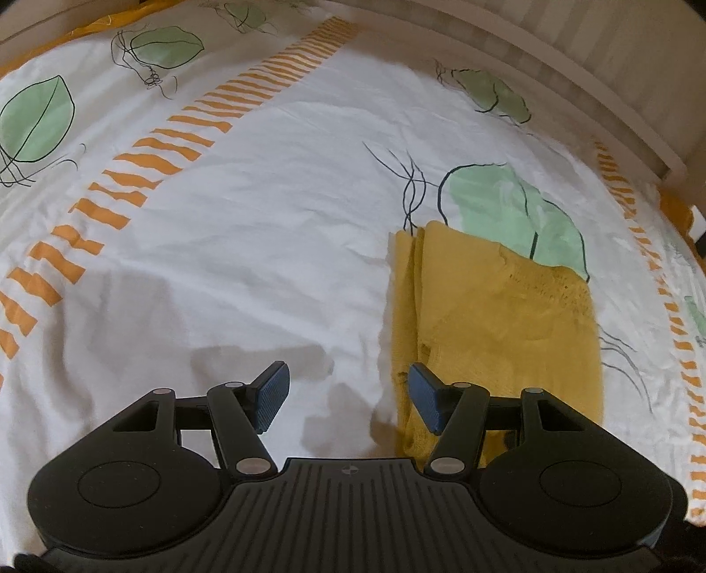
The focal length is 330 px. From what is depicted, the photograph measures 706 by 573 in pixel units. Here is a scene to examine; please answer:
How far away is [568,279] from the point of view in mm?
278

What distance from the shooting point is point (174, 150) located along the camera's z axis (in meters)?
0.289

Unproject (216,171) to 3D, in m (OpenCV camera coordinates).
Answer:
(-0.128, -0.120, 0.285)

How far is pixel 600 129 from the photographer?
732mm

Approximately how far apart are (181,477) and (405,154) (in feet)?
1.372

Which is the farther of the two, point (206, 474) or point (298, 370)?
point (298, 370)

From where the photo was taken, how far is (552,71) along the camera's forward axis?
0.693 m

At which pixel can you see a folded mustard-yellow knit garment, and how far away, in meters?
(493, 318), 0.256 meters

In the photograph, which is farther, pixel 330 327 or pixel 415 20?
pixel 415 20

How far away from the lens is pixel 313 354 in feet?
0.686

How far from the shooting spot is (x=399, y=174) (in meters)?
0.366

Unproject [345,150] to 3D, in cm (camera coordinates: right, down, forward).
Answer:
(-0.4, -16.8, 35.9)

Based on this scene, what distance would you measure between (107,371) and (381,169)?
0.336 m

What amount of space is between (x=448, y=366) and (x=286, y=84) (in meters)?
0.462

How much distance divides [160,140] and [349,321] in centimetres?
29.4

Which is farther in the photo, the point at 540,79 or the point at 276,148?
the point at 540,79

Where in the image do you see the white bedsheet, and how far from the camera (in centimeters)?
(274, 247), 25.1 centimeters

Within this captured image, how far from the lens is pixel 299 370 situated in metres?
0.200

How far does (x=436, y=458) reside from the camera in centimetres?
6.4
